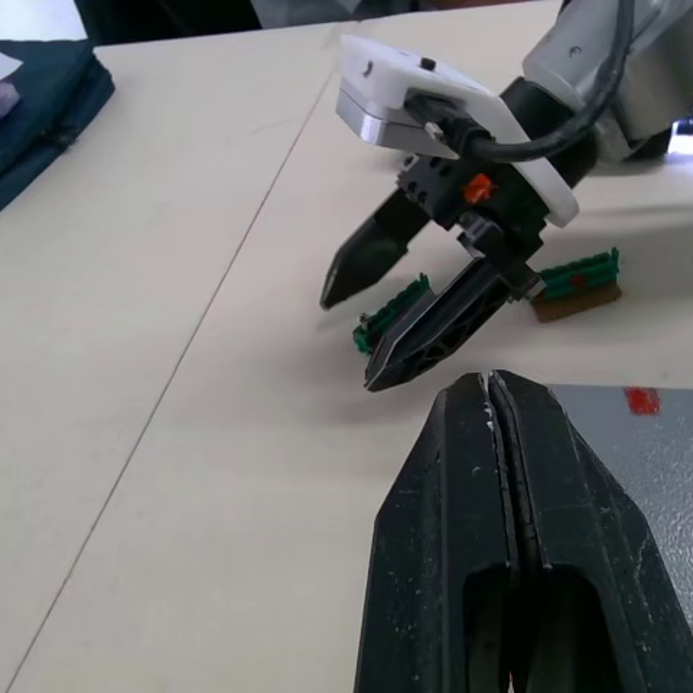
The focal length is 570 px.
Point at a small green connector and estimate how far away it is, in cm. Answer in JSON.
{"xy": [363, 340], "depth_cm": 27.2}
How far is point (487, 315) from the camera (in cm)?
23.7
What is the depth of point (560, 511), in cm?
6.2
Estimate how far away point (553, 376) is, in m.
0.252
